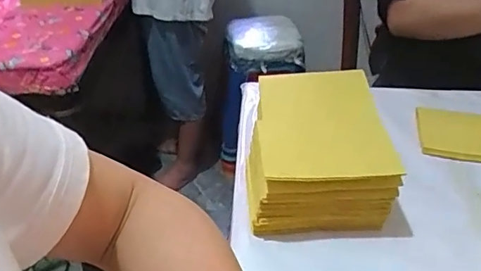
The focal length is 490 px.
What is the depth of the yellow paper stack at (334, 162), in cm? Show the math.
Opposite edges: (324, 71), (324, 230)
Real size ≈ 21.0 cm
Size in pixels = 230 − 71 = 159 px
Distance from the camera = focal length × real size / size in pixels = 490 × 21.0 / 159 = 64.7 cm
